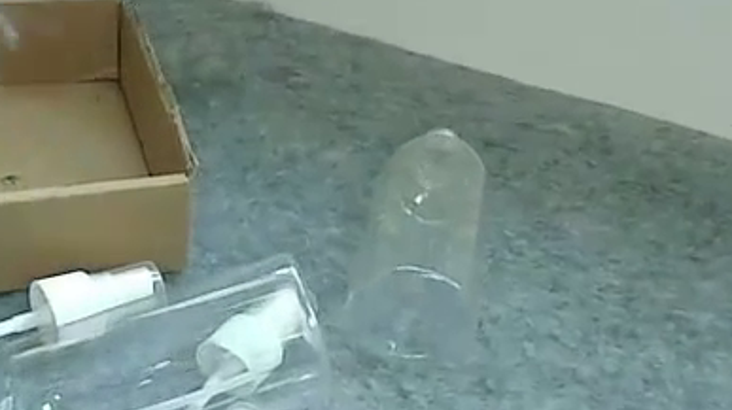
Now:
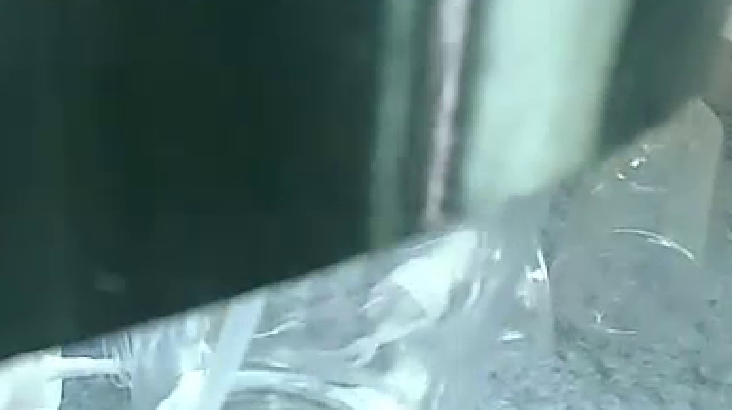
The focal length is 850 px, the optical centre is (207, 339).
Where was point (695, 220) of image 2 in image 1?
[467, 247]
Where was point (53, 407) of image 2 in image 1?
out of view
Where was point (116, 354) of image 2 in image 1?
out of view
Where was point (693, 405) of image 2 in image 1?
out of view
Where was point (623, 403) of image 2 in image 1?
out of view
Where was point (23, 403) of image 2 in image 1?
out of view
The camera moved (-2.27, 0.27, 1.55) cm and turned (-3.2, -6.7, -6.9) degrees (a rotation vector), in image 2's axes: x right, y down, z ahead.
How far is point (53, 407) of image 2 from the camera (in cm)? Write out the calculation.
Match in image 1: out of view, so can't triangulate
Estimated depth: about 22.6 cm
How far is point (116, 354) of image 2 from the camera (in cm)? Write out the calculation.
Match in image 1: out of view, so can't triangulate
Estimated depth: about 24.2 cm
